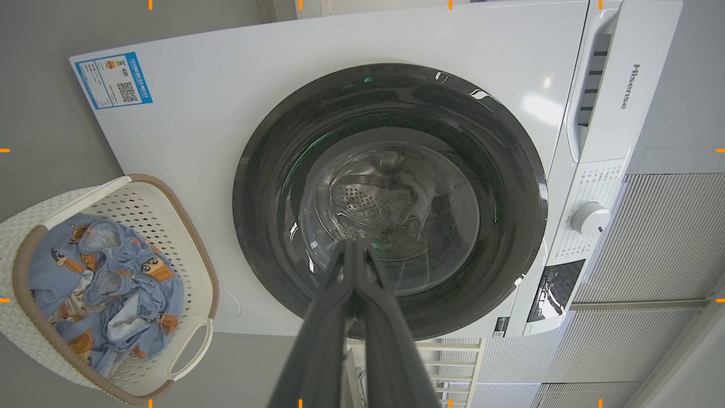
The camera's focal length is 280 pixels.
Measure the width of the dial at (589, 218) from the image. 51 mm
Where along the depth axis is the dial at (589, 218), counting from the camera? 410 mm
